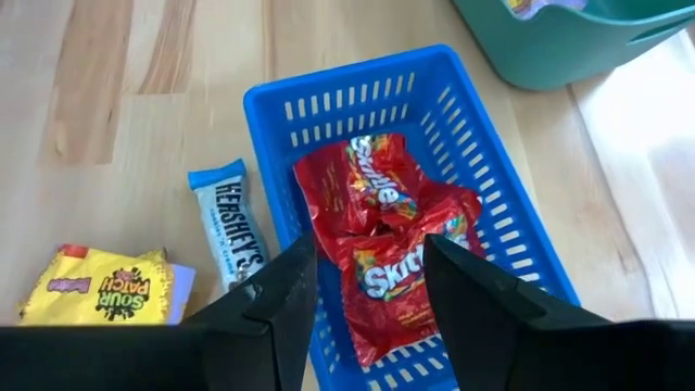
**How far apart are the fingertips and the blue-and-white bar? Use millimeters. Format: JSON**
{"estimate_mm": 108}

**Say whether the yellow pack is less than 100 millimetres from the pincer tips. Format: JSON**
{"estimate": false}

